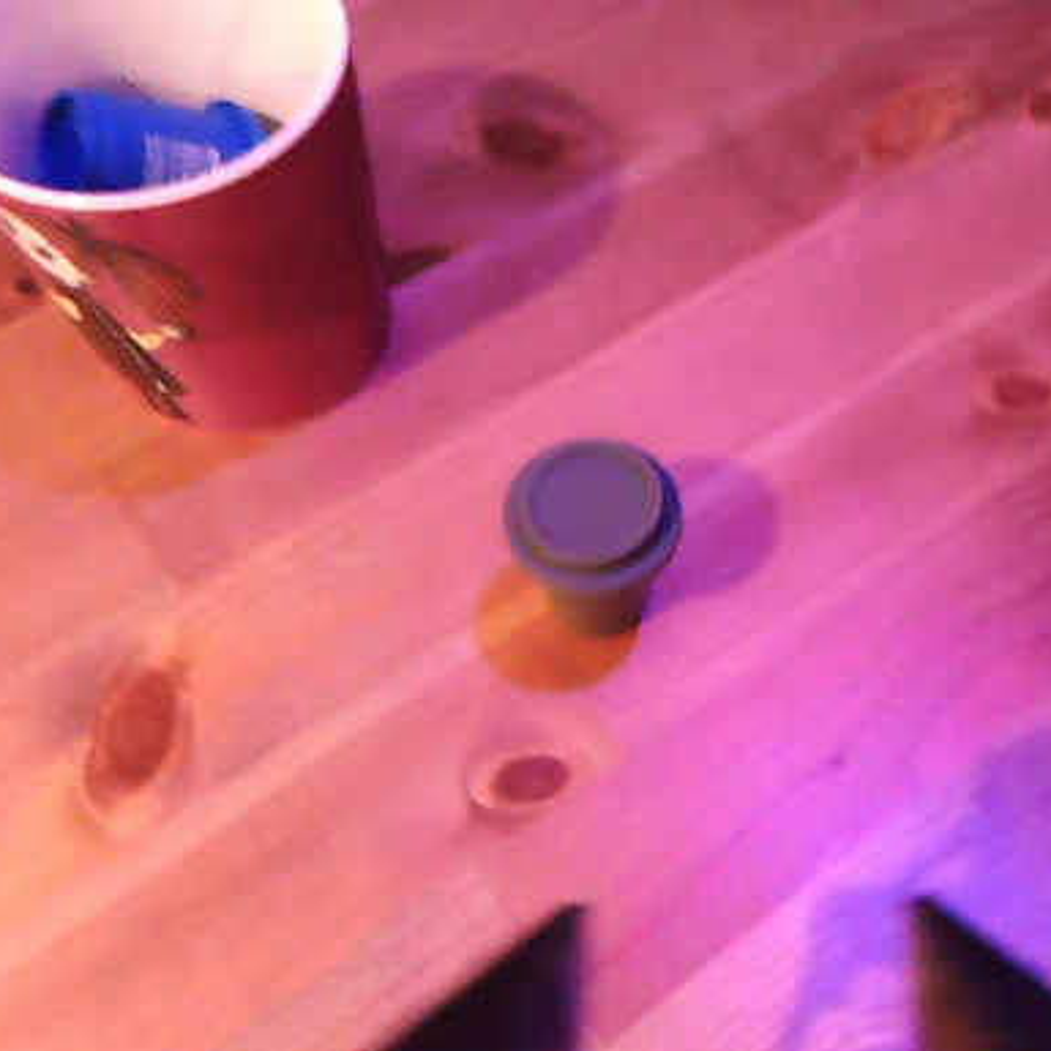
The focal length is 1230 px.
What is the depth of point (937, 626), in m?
0.284
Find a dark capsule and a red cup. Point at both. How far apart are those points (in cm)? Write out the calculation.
Dark capsule: pixel (596, 533), depth: about 24.3 cm
Red cup: pixel (252, 274), depth: about 24.8 cm
Gap in the image plane: about 8.7 cm
Depth gap = 24.8 - 24.3 = 0.5 cm
Total distance = sqrt(gap in the image plane^2 + depth gap^2) = sqrt(8.7^2 + 0.5^2) = 8.7 cm
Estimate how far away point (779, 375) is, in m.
0.312
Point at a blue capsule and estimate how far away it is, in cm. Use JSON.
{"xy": [148, 132], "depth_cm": 26.4}
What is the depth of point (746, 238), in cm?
32.9
